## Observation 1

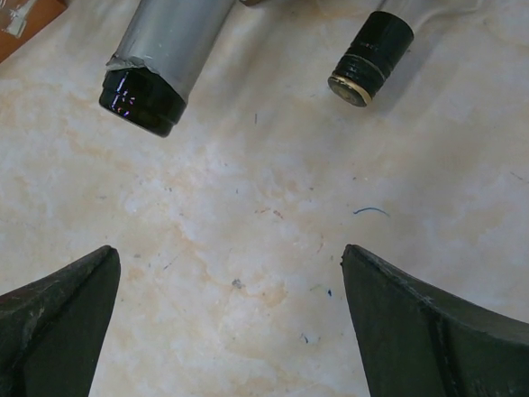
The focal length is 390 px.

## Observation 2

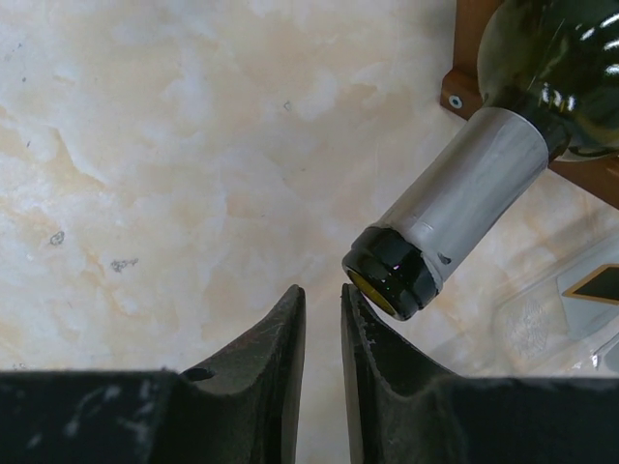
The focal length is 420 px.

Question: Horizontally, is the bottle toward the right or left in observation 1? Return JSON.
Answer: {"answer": "left"}

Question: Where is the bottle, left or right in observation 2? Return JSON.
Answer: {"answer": "right"}

